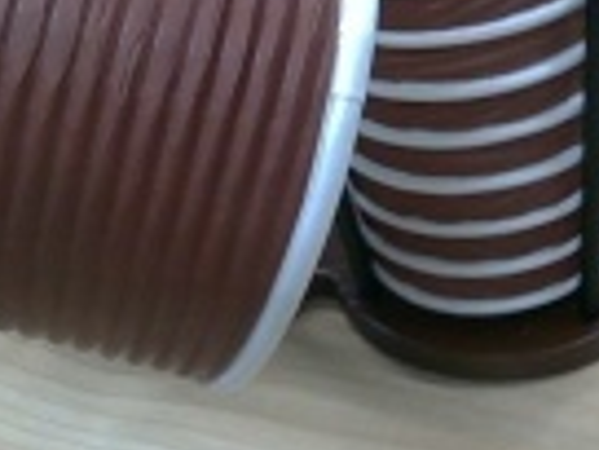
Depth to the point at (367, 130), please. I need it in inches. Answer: It's 9.6 inches away.
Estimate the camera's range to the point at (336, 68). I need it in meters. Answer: 0.099 meters.
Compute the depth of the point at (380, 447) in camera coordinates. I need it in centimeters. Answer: The depth is 26.0 centimeters.
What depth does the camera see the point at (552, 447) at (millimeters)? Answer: Around 249 millimeters.
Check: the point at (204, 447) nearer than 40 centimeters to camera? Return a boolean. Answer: true
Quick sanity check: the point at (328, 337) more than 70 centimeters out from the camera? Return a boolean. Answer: false
